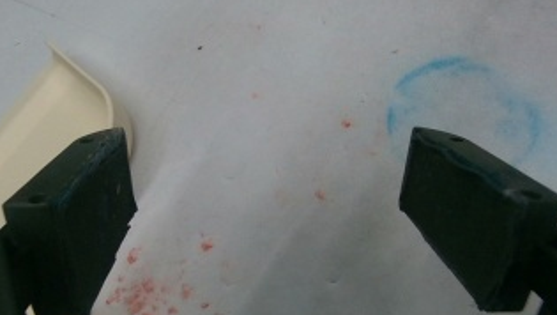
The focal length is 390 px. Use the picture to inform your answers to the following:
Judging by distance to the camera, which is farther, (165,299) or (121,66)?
(121,66)

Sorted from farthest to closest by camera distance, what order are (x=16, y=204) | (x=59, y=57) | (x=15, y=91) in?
1. (x=15, y=91)
2. (x=59, y=57)
3. (x=16, y=204)

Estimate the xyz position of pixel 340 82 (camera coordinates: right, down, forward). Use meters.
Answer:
(0.024, -0.029, 0.156)

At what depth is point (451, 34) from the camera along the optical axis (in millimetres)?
151

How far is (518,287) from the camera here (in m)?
0.076

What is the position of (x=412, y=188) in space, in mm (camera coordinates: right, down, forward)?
(34, 8, 101)

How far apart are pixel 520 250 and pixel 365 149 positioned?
0.072 m

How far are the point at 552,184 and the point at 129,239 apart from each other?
14.8cm

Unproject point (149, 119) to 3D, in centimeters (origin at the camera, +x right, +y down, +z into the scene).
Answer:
(-6.0, -1.8, 17.6)

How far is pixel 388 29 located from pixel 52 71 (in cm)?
17.5

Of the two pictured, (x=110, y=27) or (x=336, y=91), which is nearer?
(x=336, y=91)

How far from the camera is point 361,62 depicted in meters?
0.157

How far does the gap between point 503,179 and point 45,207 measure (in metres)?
0.087

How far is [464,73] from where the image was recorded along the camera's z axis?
0.143 m

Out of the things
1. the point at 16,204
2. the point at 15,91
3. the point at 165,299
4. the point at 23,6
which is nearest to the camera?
the point at 16,204

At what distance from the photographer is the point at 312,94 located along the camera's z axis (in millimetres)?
157

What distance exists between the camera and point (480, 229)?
0.080 metres

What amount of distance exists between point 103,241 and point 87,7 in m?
0.195

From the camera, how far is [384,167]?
136mm

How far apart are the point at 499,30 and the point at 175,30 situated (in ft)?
0.467

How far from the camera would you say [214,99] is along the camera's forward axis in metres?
0.170

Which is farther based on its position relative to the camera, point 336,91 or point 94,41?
point 94,41

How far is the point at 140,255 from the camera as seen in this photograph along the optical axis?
0.482 ft
